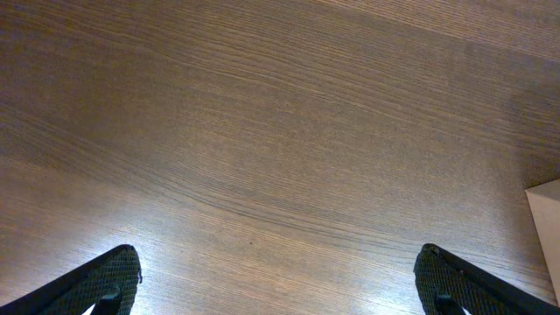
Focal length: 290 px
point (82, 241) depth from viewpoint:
15 inches
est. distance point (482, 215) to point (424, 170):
4 inches
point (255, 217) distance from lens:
14 inches
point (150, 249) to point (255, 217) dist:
6 inches
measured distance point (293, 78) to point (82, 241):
14 inches
